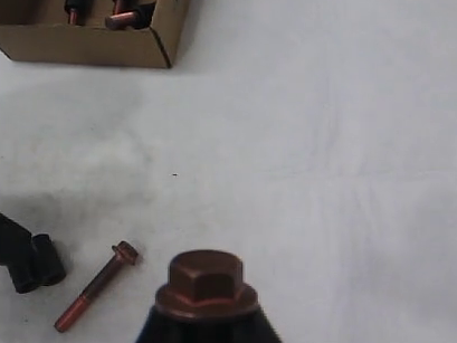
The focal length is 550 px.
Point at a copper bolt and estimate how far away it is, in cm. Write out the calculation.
Location: (124, 253)
Endpoints: (55, 323), (132, 247)
Apparent size = sqrt((132 - 55)^2 + (323 - 247)^2) = 108 px
Physical size ≈ 7.3 cm
Distance from the camera = focal length * physical size / apparent size = 550 * 7.3 / 108 = 37.2 cm
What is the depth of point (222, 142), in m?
0.411
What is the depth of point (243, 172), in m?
0.398
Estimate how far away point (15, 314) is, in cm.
39.0
